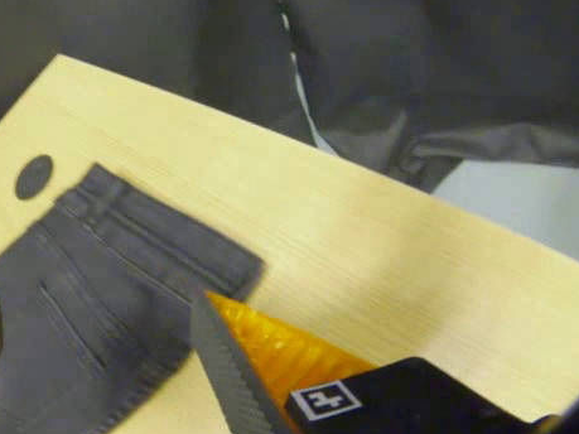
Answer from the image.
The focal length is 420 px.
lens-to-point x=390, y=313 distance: 204 millimeters
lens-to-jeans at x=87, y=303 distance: 236 millimeters
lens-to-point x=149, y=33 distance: 467 millimeters
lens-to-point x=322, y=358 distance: 114 millimeters
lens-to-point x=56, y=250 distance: 259 millimeters
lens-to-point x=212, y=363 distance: 128 millimeters
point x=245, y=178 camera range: 255 millimeters
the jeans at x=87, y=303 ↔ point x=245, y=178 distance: 136 millimeters
